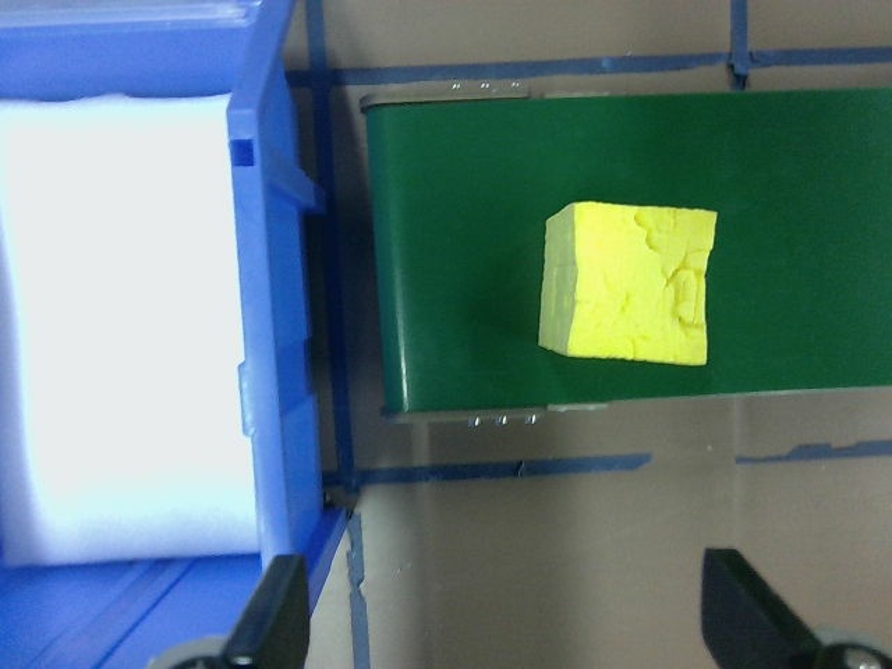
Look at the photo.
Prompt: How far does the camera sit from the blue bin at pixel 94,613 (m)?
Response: 0.305 m

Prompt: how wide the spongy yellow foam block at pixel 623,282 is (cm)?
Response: 7.0 cm

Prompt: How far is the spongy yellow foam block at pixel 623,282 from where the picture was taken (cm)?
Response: 26.5 cm

